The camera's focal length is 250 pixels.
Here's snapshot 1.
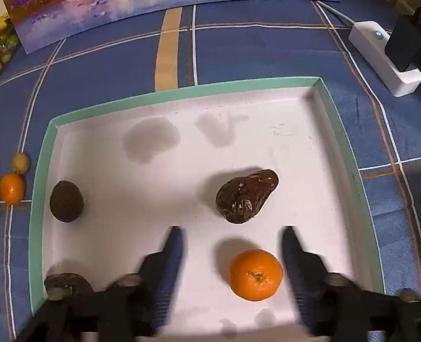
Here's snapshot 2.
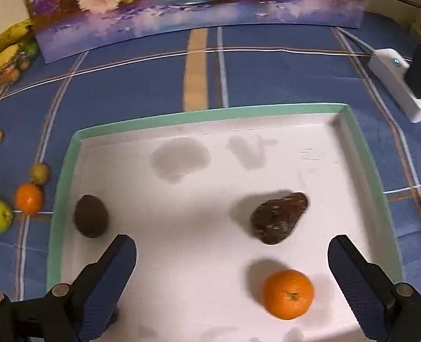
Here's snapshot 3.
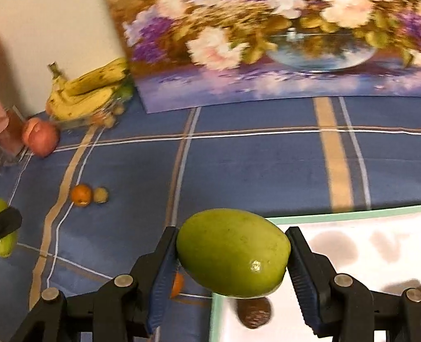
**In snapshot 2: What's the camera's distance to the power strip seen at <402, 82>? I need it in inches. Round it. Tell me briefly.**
Maybe 9 inches.

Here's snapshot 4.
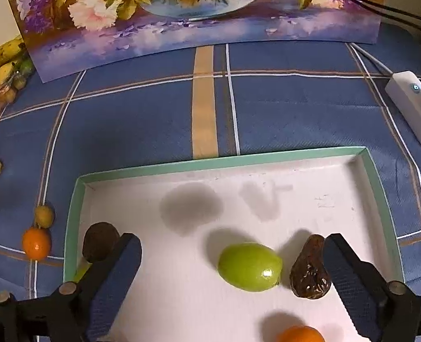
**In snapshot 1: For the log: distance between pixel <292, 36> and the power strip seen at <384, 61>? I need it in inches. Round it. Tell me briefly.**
It's about 5 inches.

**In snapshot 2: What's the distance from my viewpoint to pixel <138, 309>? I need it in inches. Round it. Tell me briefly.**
The camera is 7 inches from pixel <138, 309>.

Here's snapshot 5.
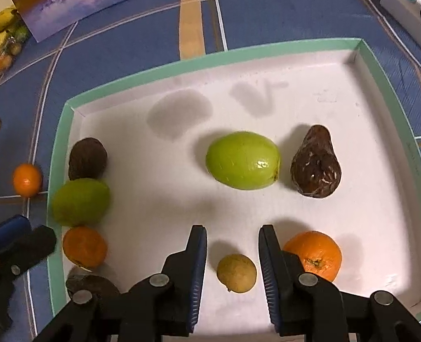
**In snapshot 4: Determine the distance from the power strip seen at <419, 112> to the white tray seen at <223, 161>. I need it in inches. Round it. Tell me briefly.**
~10 inches

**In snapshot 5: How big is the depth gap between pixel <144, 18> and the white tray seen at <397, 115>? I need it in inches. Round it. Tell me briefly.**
Around 5 inches deeper.

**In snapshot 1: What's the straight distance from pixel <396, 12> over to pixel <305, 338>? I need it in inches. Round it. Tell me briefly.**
~21 inches

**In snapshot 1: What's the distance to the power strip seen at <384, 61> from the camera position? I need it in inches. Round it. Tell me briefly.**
Maybe 9 inches.

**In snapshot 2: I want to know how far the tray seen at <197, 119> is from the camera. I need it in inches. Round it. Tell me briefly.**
It's roughly 10 inches from the lens.

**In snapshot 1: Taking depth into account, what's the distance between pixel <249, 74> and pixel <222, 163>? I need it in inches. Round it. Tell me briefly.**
It's about 4 inches.

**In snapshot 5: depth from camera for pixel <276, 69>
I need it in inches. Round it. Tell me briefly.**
It's 8 inches away.

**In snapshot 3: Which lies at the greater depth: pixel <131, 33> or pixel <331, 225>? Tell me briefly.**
Pixel <131, 33> is further.

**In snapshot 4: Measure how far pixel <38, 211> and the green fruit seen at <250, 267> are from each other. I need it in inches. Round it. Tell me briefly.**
I'd say 9 inches.

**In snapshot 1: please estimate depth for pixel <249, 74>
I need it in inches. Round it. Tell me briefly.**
10 inches, roughly.

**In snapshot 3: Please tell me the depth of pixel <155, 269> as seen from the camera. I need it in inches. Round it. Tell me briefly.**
I'd estimate 3 inches.

